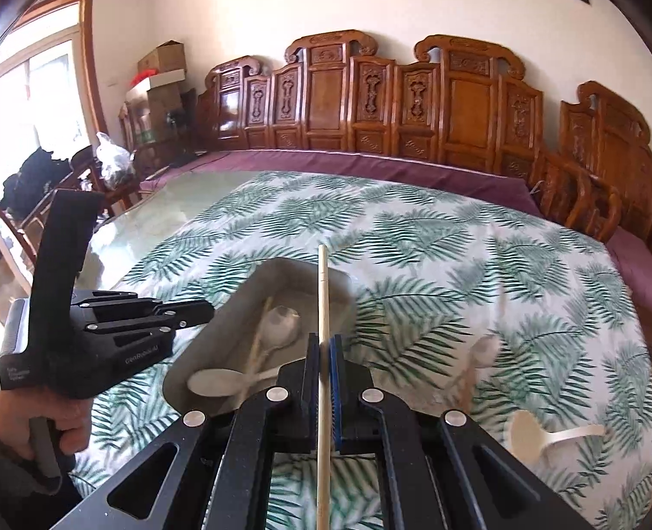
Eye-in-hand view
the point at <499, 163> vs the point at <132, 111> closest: the point at <499, 163>
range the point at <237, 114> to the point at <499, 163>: 151 cm
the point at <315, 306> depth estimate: 31 cm
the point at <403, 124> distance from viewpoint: 106 cm
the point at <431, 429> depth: 7 cm
